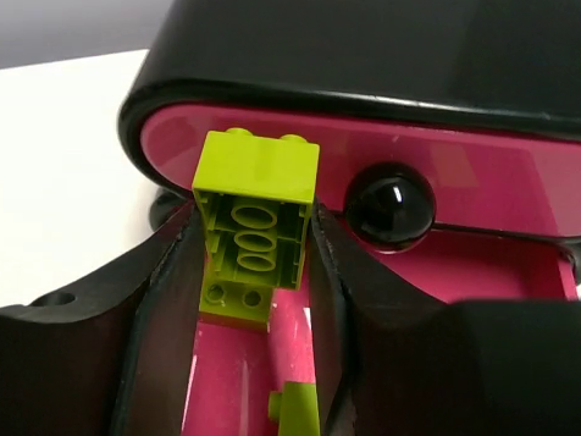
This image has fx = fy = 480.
Input: Please give distance of the black knob near (389, 205) from the yellow-green lego near (254, 183).
Output: I get 5.0 cm.
Input: Would you mind estimating how wide the yellow-green lego near (254, 183) is?
Output: 3.1 cm wide.
